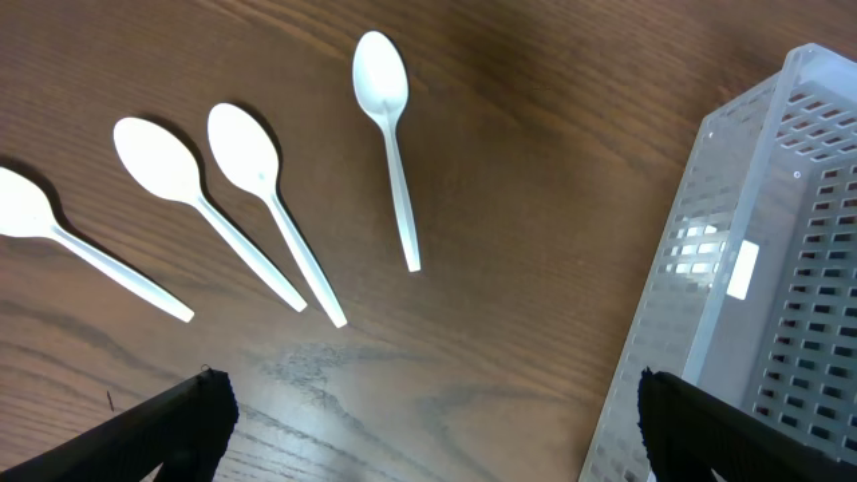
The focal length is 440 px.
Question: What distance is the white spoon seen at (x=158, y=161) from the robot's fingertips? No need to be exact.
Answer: Roughly 28 cm

